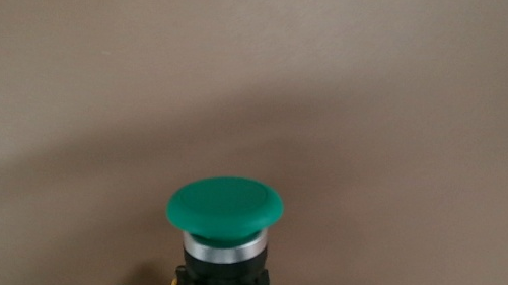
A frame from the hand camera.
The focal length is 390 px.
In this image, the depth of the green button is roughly 129 millimetres.
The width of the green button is 39 millimetres.
